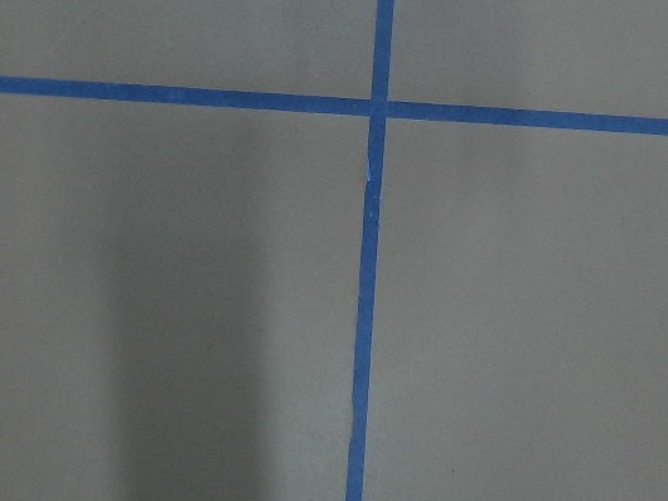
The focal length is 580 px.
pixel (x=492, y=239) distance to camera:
13.9 in
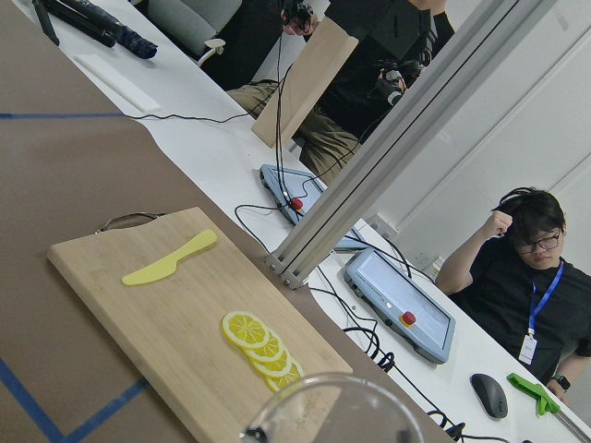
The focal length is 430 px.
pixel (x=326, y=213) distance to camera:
23.5 in
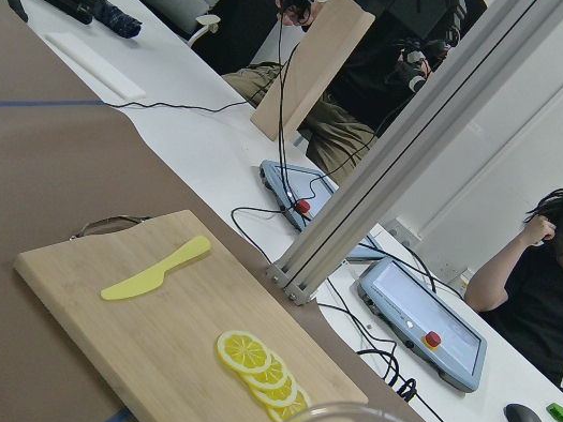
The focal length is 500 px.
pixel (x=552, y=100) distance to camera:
84.0 in
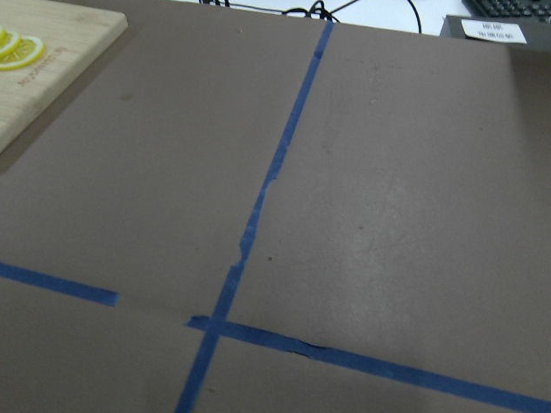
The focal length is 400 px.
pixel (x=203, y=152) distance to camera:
14.3 in
